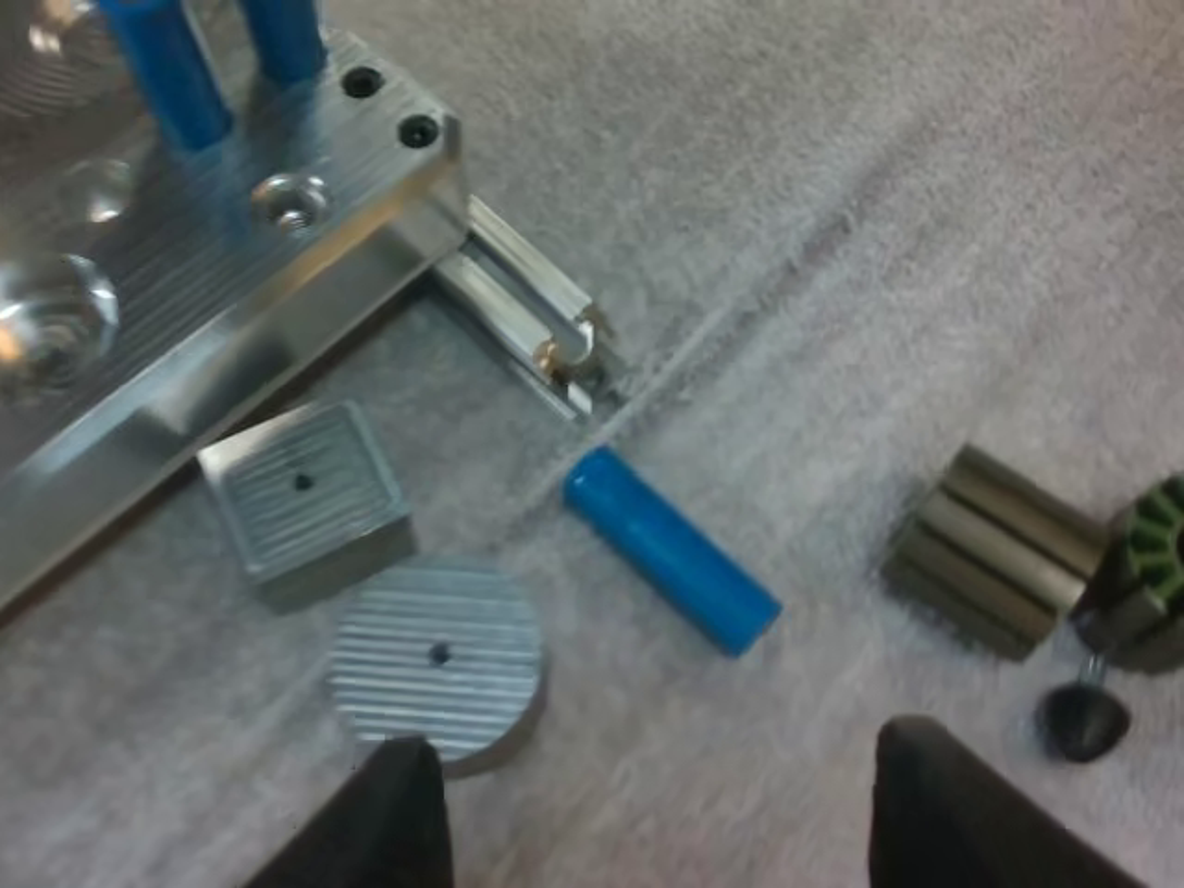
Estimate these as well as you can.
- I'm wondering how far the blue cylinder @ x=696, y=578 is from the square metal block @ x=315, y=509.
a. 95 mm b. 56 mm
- a. 95 mm
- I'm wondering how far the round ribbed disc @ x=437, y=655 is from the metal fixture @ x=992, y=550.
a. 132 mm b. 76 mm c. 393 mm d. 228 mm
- a. 132 mm
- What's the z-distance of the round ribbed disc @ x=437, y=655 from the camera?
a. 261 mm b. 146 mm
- a. 261 mm
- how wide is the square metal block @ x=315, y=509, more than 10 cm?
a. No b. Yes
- a. No
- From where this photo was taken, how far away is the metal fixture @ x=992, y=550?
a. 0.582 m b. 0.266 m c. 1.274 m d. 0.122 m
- b. 0.266 m
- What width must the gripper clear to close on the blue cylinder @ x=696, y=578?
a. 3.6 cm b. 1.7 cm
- b. 1.7 cm
